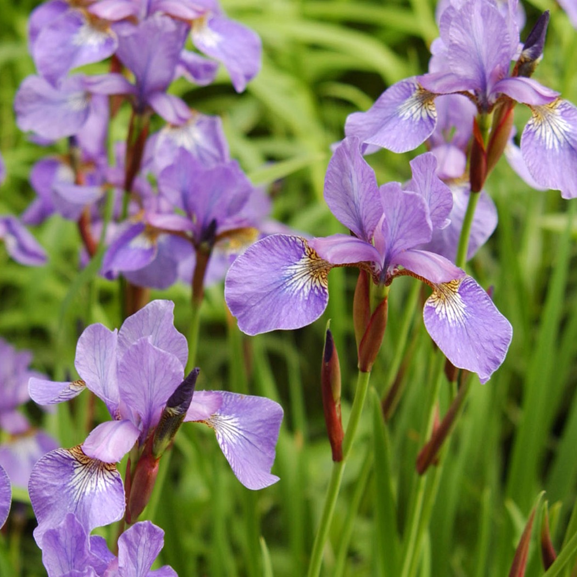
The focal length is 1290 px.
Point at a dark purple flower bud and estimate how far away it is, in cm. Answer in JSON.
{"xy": [175, 414], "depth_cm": 33.4}
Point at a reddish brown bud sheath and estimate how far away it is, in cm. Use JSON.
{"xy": [332, 396], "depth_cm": 36.2}
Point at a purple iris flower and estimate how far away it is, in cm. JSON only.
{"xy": [377, 251], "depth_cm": 34.6}
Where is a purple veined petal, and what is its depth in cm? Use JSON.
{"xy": [467, 327], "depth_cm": 33.8}
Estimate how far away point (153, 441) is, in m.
0.34
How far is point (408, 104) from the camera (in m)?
0.38
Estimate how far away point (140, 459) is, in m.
0.35
